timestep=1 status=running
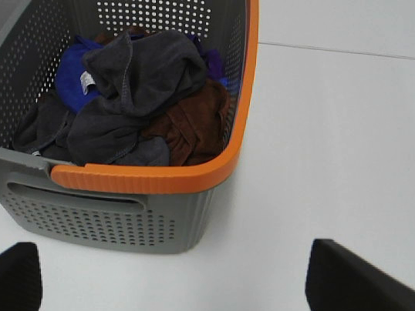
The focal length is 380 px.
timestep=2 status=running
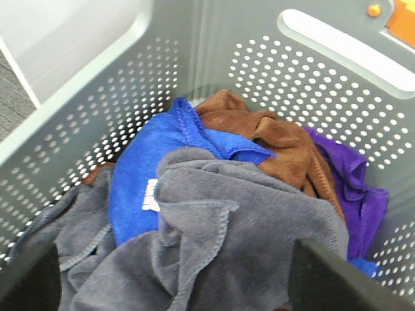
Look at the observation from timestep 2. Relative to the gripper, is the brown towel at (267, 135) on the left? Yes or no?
No
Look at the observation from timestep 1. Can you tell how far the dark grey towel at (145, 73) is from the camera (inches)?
Somewhere near 18.1 inches.
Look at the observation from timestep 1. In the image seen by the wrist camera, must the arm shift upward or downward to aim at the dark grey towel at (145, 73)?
Camera frame says up.
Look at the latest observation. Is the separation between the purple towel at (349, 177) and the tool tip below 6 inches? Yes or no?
No
